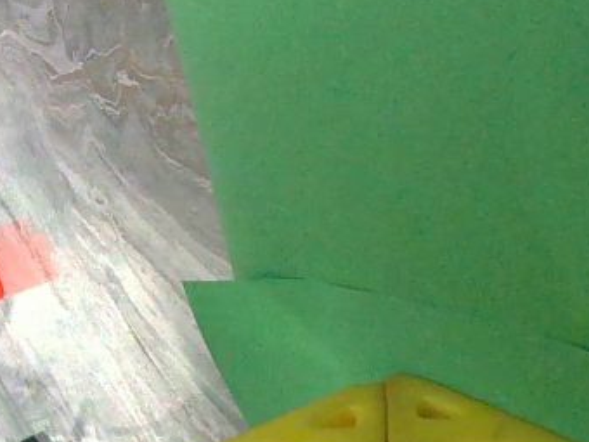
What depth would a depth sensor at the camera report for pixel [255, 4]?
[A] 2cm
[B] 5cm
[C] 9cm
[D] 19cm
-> [C] 9cm
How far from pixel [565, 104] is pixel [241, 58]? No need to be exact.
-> 6cm.
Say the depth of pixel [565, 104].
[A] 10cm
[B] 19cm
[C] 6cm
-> [C] 6cm
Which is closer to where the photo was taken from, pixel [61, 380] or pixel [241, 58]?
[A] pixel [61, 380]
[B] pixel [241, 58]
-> [B] pixel [241, 58]
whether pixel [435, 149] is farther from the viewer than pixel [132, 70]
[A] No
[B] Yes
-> [A] No
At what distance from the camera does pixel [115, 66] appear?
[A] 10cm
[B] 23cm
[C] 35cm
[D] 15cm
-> [D] 15cm
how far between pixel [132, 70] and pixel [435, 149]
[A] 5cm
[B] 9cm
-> [B] 9cm
